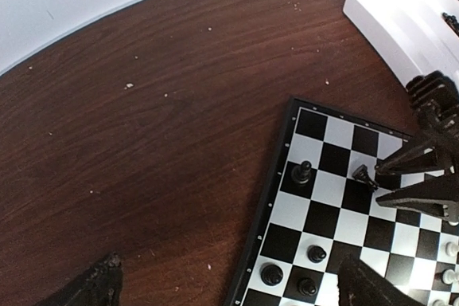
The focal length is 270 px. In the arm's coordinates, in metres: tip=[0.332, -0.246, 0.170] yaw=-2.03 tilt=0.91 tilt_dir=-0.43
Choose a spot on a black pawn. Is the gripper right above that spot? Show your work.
Black pawn: pixel (271, 274)
Spot straight below the gripper: (236, 266)
Gap right in the image ≈ 0.031 m
Gap up in the image ≈ -0.008 m
Image right, in the arm's axes = (cos(yaw), sin(yaw)) = (cos(-2.03), sin(-2.03)) = (-0.443, -0.896)
Image up, in the arm's axes = (-sin(yaw), cos(yaw)) = (0.896, -0.443)
Move = gap right · image right + gap up · image up = 0.031 · (-0.443, -0.896) + (-0.008) · (0.896, -0.443) = (-0.021, -0.024) m
New position = tip + move = (0.332, -0.246) + (-0.021, -0.024) = (0.311, -0.270) m
Length of the move = √((-0.021)² + (-0.024)²) = 0.032 m
Lined up (within 0.02 m)? 0.032 ≥ 0.02, so no
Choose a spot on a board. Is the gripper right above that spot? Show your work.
Board: pixel (331, 213)
Spot straight below the gripper: (236, 266)
Gap right in the image ≈ 0.090 m
Gap up in the image ≈ 0.046 m
Image right, in the arm's axes = (cos(yaw), sin(yaw)) = (cos(-2.03), sin(-2.03)) = (-0.443, -0.896)
Image up, in the arm's axes = (-sin(yaw), cos(yaw)) = (0.896, -0.443)
Move = gap right · image right + gap up · image up = 0.090 · (-0.443, -0.896) + 0.046 · (0.896, -0.443) = (0.001, -0.101) m
New position = tip + move = (0.332, -0.246) + (0.001, -0.101) = (0.333, -0.347) m
Length of the move = √(0.001² + (-0.101)²) = 0.101 m
Lined up (within 0.02 m)? 0.101 ≥ 0.02, so no
